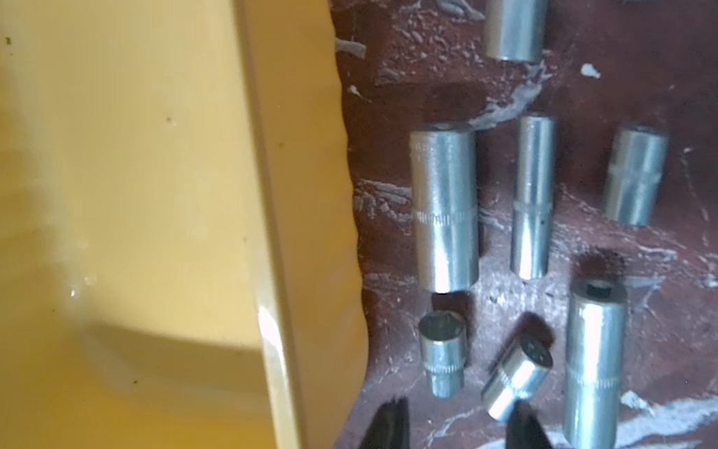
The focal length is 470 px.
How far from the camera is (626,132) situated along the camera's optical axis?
11.4 cm

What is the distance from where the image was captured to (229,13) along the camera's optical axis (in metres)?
0.090

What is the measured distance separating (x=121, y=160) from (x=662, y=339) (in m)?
0.206

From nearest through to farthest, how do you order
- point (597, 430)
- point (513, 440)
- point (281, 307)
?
point (513, 440) → point (281, 307) → point (597, 430)

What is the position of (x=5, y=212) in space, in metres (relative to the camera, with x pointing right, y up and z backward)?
(-0.138, 0.007, -0.222)

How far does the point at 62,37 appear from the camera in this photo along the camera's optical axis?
0.197 metres

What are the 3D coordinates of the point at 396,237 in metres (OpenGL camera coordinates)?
(0.015, -0.004, -0.168)

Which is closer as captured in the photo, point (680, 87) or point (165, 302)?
point (680, 87)

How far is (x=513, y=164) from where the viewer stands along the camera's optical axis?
5.55 inches

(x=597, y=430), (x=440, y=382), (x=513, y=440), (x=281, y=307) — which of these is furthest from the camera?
(x=440, y=382)

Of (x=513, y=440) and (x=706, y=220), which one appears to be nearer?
(x=513, y=440)

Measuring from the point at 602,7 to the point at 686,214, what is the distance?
0.062m

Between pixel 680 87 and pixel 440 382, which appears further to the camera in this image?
pixel 440 382

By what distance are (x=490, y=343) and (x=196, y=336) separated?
122mm

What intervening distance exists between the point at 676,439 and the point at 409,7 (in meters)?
0.157

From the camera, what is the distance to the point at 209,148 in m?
0.184

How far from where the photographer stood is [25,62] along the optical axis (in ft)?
0.684

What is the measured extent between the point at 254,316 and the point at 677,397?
15.4 centimetres

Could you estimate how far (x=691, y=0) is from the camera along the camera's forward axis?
0.105m

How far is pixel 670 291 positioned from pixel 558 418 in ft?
0.192

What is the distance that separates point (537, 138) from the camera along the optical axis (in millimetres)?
125

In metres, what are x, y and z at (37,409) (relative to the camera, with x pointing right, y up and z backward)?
(-0.122, -0.065, -0.224)

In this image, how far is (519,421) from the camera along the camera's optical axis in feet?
0.285
